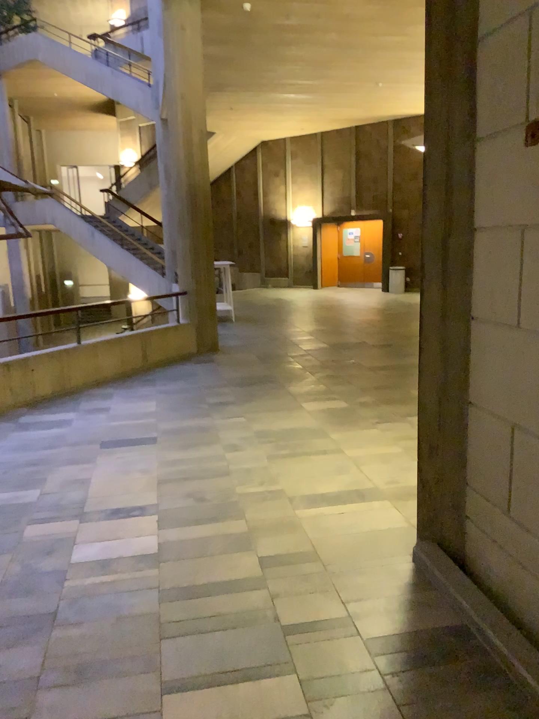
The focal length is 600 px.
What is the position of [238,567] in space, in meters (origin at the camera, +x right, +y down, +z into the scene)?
(-0.15, 1.07, 2.96)

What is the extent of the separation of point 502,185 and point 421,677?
1.92 meters

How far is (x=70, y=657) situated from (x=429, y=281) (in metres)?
2.25

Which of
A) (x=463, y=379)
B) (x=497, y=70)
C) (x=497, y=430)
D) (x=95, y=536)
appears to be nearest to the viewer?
(x=497, y=70)

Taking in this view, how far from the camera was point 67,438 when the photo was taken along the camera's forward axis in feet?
16.4

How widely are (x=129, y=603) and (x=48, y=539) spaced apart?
86 cm

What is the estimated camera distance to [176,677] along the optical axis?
88.1 inches

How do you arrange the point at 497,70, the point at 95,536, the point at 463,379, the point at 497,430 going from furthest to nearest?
the point at 95,536 → the point at 463,379 → the point at 497,430 → the point at 497,70

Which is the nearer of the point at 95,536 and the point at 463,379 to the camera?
the point at 463,379

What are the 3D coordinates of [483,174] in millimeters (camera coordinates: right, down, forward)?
(918, -759, 2553)

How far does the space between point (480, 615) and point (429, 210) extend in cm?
177

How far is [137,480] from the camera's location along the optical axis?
13.4 ft

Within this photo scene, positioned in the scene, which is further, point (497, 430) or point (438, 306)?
point (438, 306)

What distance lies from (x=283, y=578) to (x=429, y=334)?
1372 mm

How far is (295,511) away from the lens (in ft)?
11.7

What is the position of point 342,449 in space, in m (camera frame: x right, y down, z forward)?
(0.56, 0.74, 4.53)

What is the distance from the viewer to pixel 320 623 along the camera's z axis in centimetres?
251

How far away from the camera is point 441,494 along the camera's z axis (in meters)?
3.00

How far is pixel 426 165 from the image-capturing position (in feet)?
8.91

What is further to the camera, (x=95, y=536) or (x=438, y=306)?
(x=95, y=536)

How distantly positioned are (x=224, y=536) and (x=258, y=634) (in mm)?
857

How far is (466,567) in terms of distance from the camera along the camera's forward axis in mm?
2891

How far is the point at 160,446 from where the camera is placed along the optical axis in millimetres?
4730
